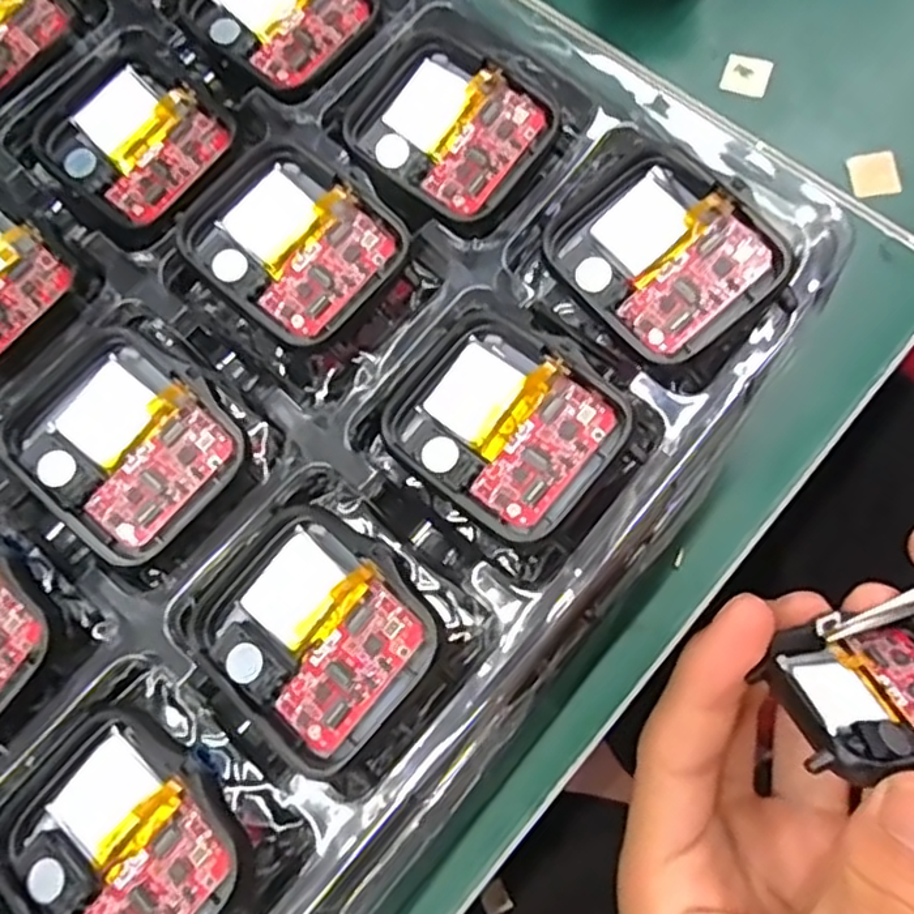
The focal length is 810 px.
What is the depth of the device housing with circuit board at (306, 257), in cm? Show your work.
Edge pixels: (221, 174), (364, 307)
Actual span ≈ 4.2 cm
Apparent span = √((364 − 221)² + (307 − 174)²) = 195 px
Distance from the camera = focal length × actual span ÷ apparent span = 810 × 4.2 ÷ 195 = 17.4 cm
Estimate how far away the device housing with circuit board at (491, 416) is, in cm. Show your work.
Edge pixels: (400, 372), (572, 514)
Actual span ≈ 4.4 cm
Apparent span = √((572 − 400)² + (514 − 372)²) = 223 px
Distance from the camera = focal length × actual span ÷ apparent span = 810 × 4.4 ÷ 223 = 16.0 cm
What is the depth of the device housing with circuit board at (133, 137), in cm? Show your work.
Edge pixels: (192, 74), (75, 215)
Actual span ≈ 4.3 cm
Apparent span = √((192 − 75)² + (215 − 74)²) = 183 px
Distance from the camera = focal length × actual span ÷ apparent span = 810 × 4.3 ÷ 183 = 19.0 cm
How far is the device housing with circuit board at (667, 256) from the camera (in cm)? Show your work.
Edge pixels: (585, 158), (750, 315)
Actual span ≈ 4.6 cm
Apparent span = √((750 − 585)² + (315 − 158)²) = 228 px
Distance from the camera = focal length × actual span ÷ apparent span = 810 × 4.6 ÷ 228 = 16.3 cm
